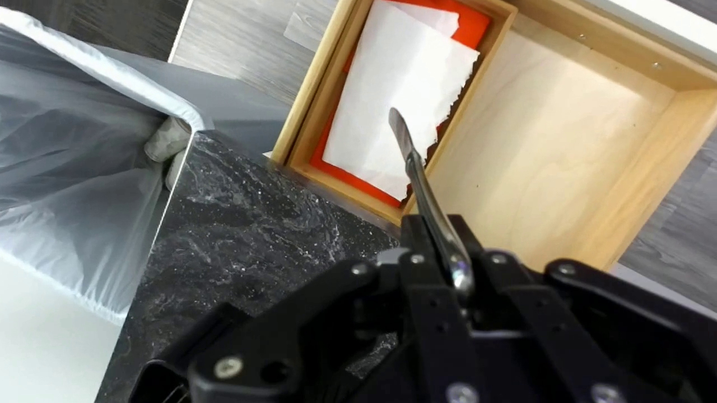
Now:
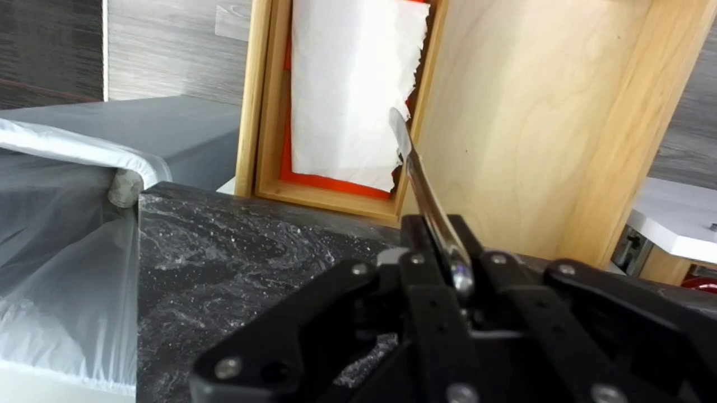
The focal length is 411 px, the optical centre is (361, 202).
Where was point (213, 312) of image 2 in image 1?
[221, 251]
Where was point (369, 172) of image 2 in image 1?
[388, 178]
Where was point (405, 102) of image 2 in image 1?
[436, 127]
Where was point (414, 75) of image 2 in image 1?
[450, 107]
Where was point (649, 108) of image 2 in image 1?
[643, 189]
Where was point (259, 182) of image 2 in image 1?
[292, 159]
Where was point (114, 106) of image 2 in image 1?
[178, 69]
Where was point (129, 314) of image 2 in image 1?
[132, 252]
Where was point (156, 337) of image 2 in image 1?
[165, 259]
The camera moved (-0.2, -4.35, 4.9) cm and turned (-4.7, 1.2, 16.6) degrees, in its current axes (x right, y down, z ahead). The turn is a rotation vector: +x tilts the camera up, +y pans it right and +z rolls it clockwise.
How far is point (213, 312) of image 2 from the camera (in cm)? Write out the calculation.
In image 1: (221, 251)
Lens distortion: small
With the camera's turn undone = (221, 251) rotated by (4.7, -1.2, -16.6) degrees = (228, 257)
Shift in y = 257 - 312 = -55 px
Pixels from centre = 257 - 202 = 55 px
Depth = (focal length * move down - pixels from centre * move ahead) / shift = (411 * (-4.35) - 55 * 4.9) / (-55) = (-1787.85 - 269.5) / (-55) = -2057.35 / (-55) = 37.4 cm
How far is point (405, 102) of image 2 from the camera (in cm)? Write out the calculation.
In image 1: (436, 127)
Lens distortion: small
With the camera's turn undone = (436, 127) rotated by (4.7, -1.2, -16.6) degrees = (399, 75)
Shift in y = 75 - 102 = -27 px
Pixels from centre = 75 - 202 = -127 px
Depth = (focal length * move down - pixels from centre * move ahead) / shift = (411 * (-4.35) - (-127) * 4.9) / (-27) = (-1787.85 - (-622.3)) / (-27) = -1165.55 / (-27) = 43.2 cm
